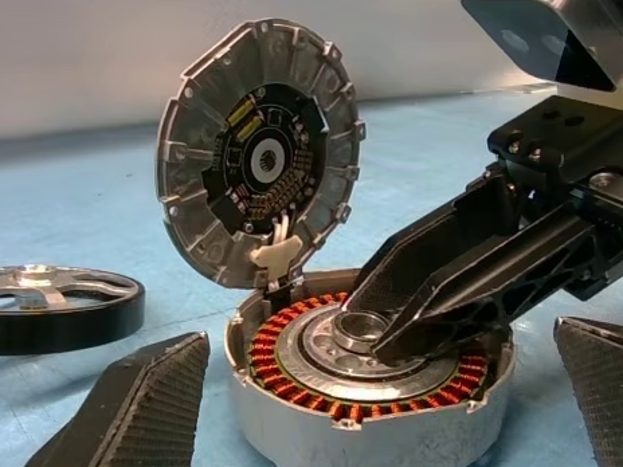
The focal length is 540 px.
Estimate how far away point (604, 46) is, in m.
0.131
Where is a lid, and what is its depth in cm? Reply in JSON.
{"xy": [261, 130], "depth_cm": 18.6}
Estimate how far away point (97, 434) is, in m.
0.068
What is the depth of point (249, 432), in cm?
15.8
